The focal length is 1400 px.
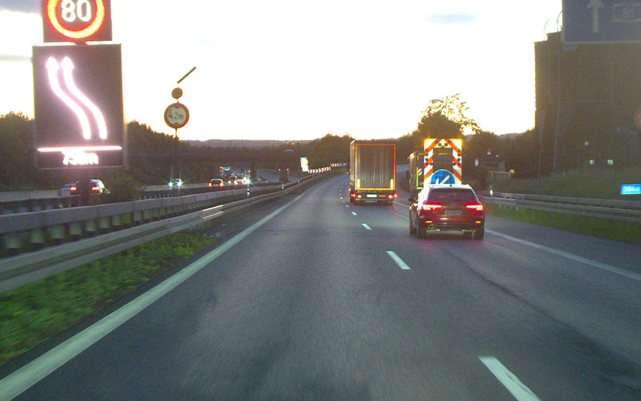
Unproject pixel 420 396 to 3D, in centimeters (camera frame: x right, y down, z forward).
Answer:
(72, 140, 1008)

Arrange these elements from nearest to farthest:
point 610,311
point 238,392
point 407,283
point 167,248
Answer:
point 238,392, point 610,311, point 407,283, point 167,248

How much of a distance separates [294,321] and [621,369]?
4.64 m

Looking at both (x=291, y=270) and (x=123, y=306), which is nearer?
(x=123, y=306)

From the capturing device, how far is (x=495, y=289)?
19.9 m

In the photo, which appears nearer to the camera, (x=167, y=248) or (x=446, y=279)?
(x=446, y=279)

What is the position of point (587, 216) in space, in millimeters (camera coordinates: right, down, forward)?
(8693, 520, 45347)

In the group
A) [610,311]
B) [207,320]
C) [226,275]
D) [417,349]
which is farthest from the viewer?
[226,275]

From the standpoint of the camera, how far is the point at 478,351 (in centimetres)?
1276

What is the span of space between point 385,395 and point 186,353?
289 cm

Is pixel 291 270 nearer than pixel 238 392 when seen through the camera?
No

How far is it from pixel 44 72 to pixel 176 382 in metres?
18.0

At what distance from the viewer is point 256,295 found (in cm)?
1883

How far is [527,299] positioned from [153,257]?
934cm

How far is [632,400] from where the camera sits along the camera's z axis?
32.6 ft

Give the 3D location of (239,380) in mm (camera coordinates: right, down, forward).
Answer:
(-616, 1364, 10662)

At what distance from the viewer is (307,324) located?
15039mm

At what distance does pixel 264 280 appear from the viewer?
71.1 ft

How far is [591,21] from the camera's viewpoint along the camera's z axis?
39.1 meters

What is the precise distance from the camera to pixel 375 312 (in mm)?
16489

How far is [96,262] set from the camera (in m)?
18.1

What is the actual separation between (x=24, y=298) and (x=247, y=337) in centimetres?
333

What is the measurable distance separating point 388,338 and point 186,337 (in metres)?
1.99
